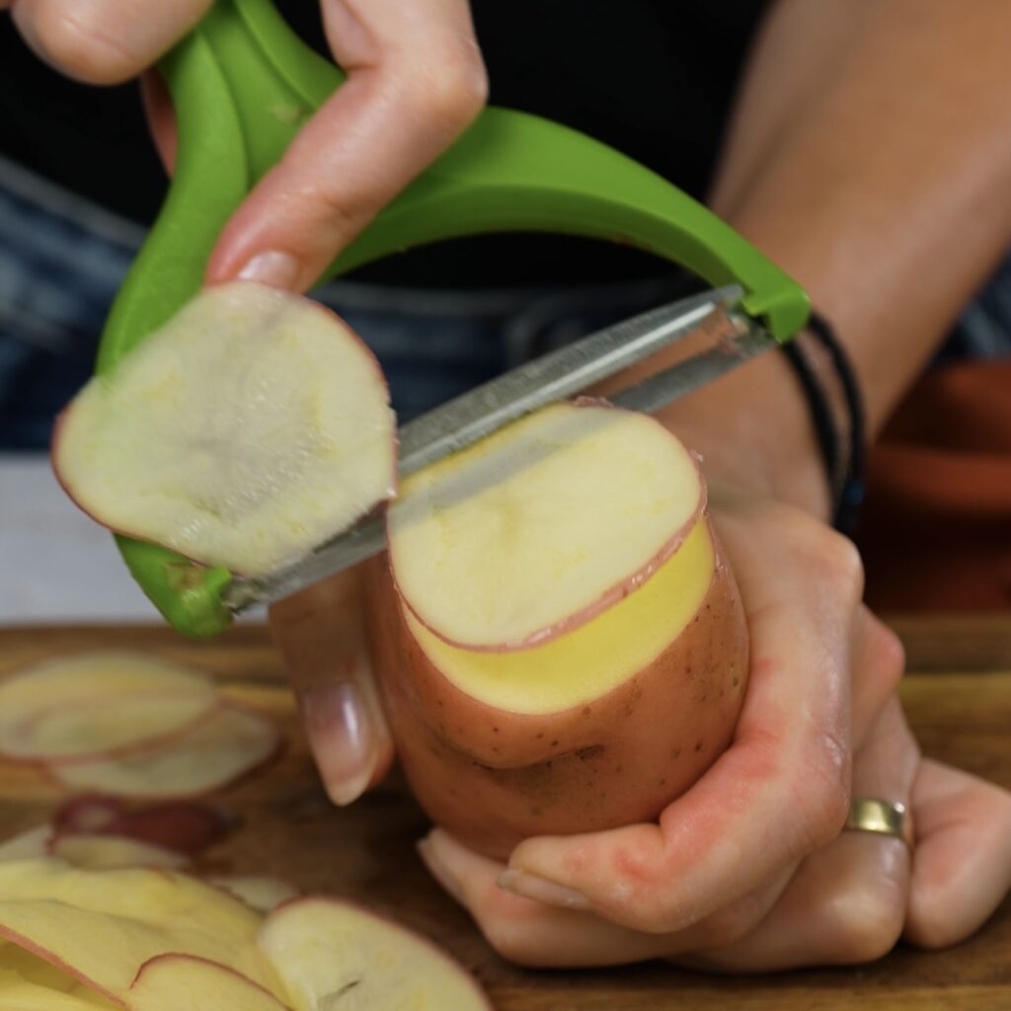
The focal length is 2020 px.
Taking depth into account, what's the distance between the peeler metal blade at (538,394) and the red-skinned potato at (574,665)? Round it.

5 cm.

Range to the peeler metal blade at (538,394)? Round it.

33 cm.

Which of the gold ring at (880,817) or the black cord bracelet at (827,427) is the shorter distance from the camera?

The gold ring.

how far is the black cord bracelet at (827,427) from the gold ring at (880,817) in real life
Round it.

10 cm.

Relative to the red-skinned potato at (574,665), how far back does the spot at (53,587) sit? Round it.

21 cm.

Is the thin potato slice at (235,432) more distant from the camera than 20 cm?

Yep.

At what distance from the camera does the spot at (126,497) appear? Round it.

32 cm.

